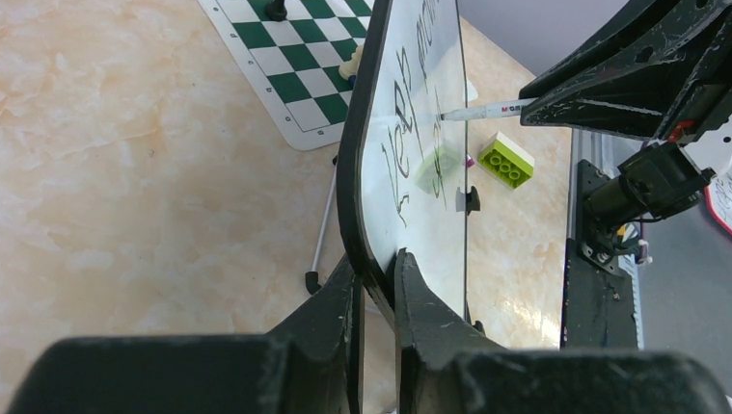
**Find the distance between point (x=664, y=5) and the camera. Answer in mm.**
206 mm

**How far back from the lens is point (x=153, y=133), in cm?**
34.5 cm

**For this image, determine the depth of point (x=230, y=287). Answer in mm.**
314 mm

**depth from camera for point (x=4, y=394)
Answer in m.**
0.231 m

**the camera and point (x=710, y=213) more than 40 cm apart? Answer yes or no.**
yes

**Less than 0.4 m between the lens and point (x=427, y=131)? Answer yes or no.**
yes

